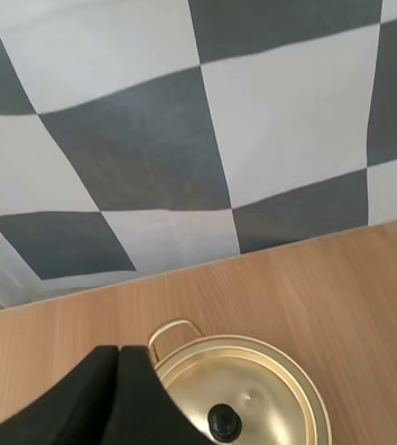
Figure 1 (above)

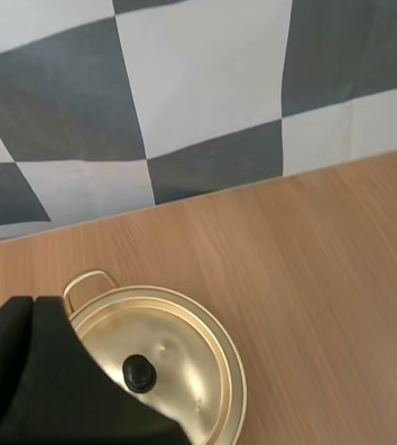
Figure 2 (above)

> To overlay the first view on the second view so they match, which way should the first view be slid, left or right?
Left
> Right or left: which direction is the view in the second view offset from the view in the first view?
Right
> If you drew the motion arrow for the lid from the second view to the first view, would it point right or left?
Right
